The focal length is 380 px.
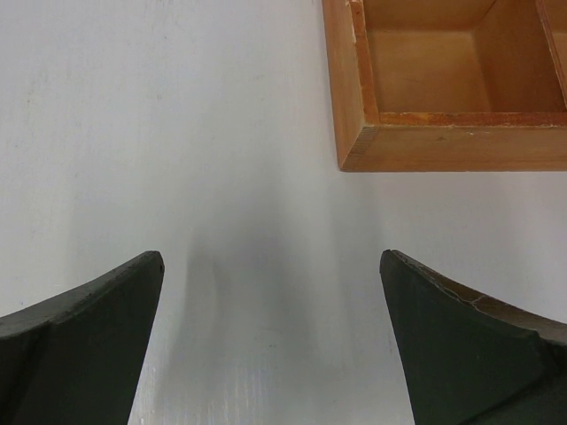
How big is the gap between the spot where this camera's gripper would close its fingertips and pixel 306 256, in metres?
0.04

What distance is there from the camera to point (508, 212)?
0.20 meters

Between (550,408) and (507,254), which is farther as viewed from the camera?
(507,254)

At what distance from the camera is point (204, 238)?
0.18m

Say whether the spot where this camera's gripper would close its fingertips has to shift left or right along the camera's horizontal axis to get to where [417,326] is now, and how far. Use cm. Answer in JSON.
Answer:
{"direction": "right", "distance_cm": 4.5}

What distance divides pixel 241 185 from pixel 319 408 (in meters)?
0.11

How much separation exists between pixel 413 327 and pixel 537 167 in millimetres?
136

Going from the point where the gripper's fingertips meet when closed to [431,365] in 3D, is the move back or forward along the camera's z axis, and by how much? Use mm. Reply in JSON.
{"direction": "back", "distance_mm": 46}

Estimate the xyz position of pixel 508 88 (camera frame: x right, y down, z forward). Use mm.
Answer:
(113, -63, 195)

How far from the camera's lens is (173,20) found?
21.5 centimetres

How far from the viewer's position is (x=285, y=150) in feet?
0.64

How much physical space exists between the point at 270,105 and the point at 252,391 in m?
0.14

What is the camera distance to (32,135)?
188 mm

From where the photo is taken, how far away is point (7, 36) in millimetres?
204

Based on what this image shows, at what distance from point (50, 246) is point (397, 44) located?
0.21 meters

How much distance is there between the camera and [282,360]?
16.7cm

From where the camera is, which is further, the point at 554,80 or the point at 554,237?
the point at 554,237

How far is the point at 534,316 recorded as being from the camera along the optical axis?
0.282 ft

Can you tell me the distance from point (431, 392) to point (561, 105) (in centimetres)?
13.6

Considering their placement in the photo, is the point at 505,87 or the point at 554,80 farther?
the point at 505,87

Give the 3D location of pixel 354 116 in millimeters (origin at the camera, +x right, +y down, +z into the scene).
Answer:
(31, -41, 165)

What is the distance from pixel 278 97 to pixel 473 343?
0.16m

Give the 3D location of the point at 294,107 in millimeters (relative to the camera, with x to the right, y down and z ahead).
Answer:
(6, -56, 204)

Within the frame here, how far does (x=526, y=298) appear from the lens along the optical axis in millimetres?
184

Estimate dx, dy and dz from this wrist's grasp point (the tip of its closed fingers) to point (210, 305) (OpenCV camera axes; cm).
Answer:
(-2.7, 2.4, 2.2)

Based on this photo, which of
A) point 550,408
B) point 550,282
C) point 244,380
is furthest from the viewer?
point 550,282

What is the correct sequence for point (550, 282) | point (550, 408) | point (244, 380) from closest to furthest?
point (550, 408)
point (244, 380)
point (550, 282)
